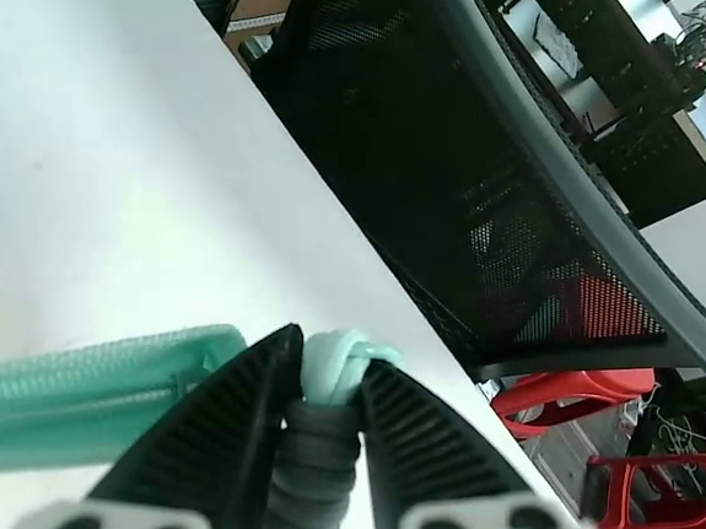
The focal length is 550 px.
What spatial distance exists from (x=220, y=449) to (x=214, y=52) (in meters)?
0.428

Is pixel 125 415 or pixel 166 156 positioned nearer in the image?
pixel 125 415

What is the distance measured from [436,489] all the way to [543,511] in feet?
0.053

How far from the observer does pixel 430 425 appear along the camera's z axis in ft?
0.334

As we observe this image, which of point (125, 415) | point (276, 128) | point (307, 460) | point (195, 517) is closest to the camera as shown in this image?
point (195, 517)

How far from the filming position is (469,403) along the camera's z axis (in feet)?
1.571

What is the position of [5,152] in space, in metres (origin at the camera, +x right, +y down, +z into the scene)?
(-0.202, -0.065, 0.322)

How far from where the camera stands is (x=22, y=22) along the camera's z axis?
1.189ft

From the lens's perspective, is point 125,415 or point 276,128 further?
point 276,128

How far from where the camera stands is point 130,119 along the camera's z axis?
383 millimetres

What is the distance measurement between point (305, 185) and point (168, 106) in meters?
0.120

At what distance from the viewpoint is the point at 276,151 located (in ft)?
1.493

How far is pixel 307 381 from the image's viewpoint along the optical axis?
0.126 m

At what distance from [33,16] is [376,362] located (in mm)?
377

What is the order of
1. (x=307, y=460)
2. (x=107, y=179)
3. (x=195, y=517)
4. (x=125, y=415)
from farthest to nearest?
1. (x=107, y=179)
2. (x=125, y=415)
3. (x=307, y=460)
4. (x=195, y=517)

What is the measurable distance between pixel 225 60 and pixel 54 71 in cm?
13.9

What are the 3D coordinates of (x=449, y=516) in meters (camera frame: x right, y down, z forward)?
(0.014, 0.036, 0.079)

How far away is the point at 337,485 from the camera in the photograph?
12.1 cm

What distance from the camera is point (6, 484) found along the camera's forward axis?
10.21 inches

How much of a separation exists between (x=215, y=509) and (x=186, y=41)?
0.434 metres

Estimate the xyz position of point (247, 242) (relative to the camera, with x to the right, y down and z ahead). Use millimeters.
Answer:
(-77, -16, 401)

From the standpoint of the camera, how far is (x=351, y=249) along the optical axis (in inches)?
18.23

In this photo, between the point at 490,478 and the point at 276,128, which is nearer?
the point at 490,478
